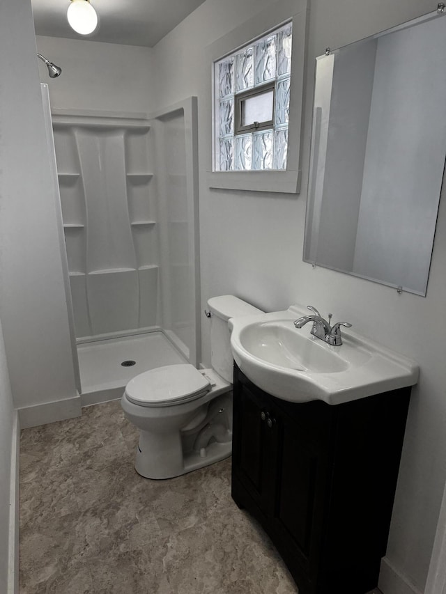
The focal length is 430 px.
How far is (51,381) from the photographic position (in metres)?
2.58

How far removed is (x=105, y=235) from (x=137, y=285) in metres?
0.52

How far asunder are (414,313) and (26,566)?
173cm

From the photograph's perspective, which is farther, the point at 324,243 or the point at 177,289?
the point at 177,289

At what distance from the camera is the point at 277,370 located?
130cm

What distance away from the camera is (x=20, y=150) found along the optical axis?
2.21 m

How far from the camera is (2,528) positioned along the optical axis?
1.50 meters

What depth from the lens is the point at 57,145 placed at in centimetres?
333

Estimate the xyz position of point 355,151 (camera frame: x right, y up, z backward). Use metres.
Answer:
(0.46, 0.51, -1.50)

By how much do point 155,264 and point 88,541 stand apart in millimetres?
2464

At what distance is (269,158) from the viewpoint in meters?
1.99

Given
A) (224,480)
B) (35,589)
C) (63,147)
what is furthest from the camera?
(63,147)

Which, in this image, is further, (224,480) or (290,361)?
(224,480)

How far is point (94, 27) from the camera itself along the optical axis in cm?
223

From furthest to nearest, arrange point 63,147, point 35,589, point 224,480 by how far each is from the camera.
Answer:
point 63,147, point 224,480, point 35,589

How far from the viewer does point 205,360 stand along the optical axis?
2988 mm

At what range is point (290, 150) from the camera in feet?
5.84

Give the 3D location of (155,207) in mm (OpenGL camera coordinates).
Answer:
(-592, 778, -3732)

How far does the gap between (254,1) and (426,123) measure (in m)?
1.16

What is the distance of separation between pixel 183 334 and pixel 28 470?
1.54m

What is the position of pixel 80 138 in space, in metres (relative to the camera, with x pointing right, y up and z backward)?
(-1.12, 1.25, -3.37)

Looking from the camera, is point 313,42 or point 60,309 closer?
point 313,42

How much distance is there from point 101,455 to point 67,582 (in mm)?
754
